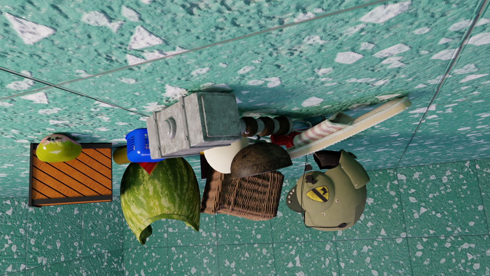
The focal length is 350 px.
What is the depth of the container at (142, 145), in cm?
79.0
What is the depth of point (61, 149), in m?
0.723
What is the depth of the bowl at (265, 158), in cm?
67.7
